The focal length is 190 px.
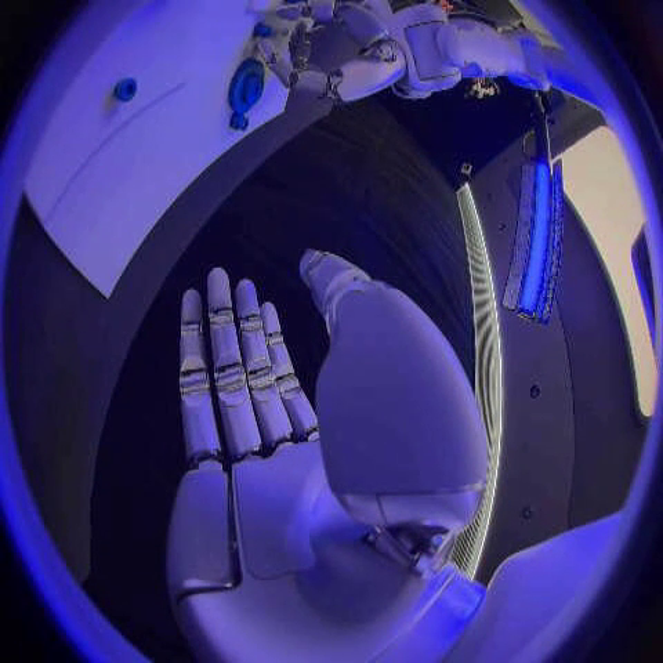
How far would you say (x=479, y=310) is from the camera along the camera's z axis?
1.519 m

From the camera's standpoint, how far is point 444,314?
1202 mm
